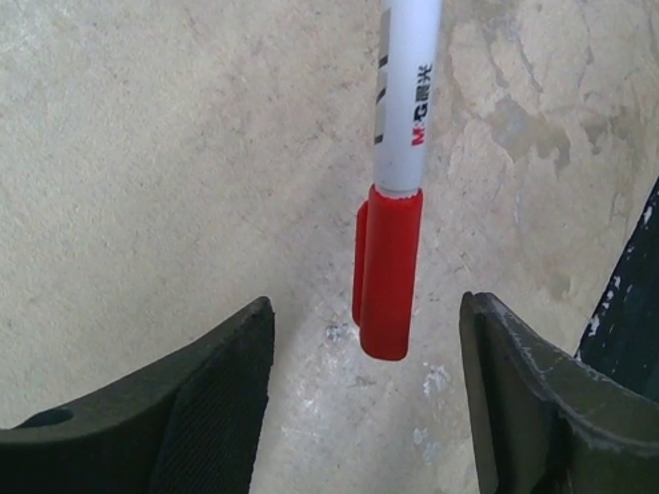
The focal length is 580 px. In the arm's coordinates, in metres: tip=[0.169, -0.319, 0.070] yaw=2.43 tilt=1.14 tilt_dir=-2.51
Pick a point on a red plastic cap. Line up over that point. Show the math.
Red plastic cap: pixel (388, 218)
Spot straight below the gripper: (307, 316)
Gap right in the picture ≈ -0.015 m, after correcting for the viewing angle (in raw pixels, the point is right of the landing spot)
Gap up in the picture ≈ 0.013 m
Picture right, in the arm's axes = (cos(yaw), sin(yaw)) = (cos(2.43), sin(2.43)) = (-0.757, 0.653)
Picture up, in the arm's axes = (-sin(yaw), cos(yaw)) = (-0.653, -0.757)
Move = gap right · picture right + gap up · picture up = -0.015 · (-0.757, 0.653) + 0.013 · (-0.653, -0.757) = (0.003, -0.020) m
Target = tip + move = (0.169, -0.319) + (0.003, -0.020) = (0.172, -0.339) m
Length of the move = √(0.003² + (-0.020)²) = 0.02022 m
Already lined up (within 0.02 m)? 0.02022 ≥ 0.02, so no
